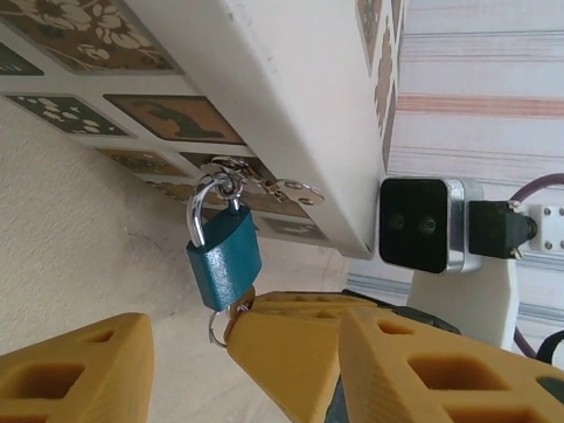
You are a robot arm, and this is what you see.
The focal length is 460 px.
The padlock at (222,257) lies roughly 4 centimetres from the fingertips.
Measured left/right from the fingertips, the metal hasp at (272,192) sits 1 centimetre to the right.
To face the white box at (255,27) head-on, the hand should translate 0 centimetres to the right and 6 centimetres up.
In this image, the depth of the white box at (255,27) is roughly 7 centimetres.
